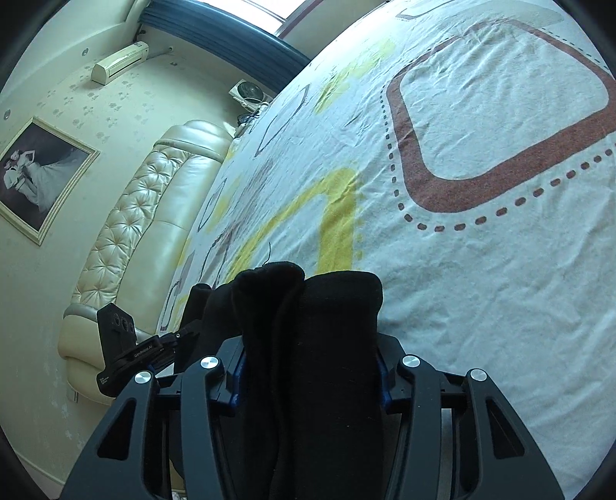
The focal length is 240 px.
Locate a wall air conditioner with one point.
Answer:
(119, 64)

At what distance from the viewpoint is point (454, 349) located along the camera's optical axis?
7.7 cm

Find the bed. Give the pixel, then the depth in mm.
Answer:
[462,269], 88 mm

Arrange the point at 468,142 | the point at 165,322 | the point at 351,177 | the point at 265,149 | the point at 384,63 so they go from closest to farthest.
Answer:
the point at 468,142, the point at 351,177, the point at 384,63, the point at 265,149, the point at 165,322

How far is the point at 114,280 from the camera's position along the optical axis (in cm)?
84.1

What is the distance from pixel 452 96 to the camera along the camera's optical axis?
132 mm

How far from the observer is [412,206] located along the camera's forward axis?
0.420 feet

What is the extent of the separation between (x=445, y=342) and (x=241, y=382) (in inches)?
3.24

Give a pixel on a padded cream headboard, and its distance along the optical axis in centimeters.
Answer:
(146, 231), 102.6 centimeters

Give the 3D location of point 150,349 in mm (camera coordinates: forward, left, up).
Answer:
(198, 175, -102)

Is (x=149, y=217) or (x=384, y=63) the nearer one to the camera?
(x=384, y=63)

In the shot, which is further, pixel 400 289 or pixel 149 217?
pixel 149 217

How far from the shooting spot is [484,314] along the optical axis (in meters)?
0.072

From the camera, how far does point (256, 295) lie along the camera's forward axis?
0.098 m

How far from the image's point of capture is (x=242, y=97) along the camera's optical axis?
76.99 inches

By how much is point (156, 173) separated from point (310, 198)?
1422mm

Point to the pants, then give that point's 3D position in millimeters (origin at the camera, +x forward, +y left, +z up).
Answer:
(308, 308), at (95, 1, -21)

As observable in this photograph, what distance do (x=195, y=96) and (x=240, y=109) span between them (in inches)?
21.43

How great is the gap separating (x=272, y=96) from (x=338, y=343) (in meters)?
2.995

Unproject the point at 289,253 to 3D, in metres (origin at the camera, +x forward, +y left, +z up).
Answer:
(0.229, 0.021, 0.002)

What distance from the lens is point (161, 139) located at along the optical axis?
129.2 centimetres
